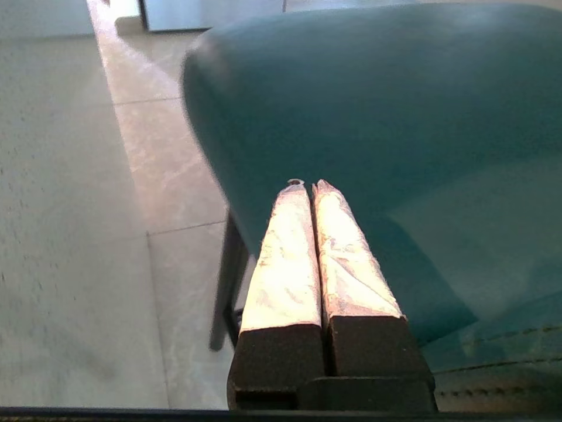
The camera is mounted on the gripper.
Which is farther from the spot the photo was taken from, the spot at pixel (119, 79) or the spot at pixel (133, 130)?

the spot at pixel (119, 79)

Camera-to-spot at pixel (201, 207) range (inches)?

around 39.9 in

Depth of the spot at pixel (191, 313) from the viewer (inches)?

around 31.2 in

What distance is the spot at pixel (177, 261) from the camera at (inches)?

around 34.5 in

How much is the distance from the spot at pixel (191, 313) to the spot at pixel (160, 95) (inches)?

around 35.8 in

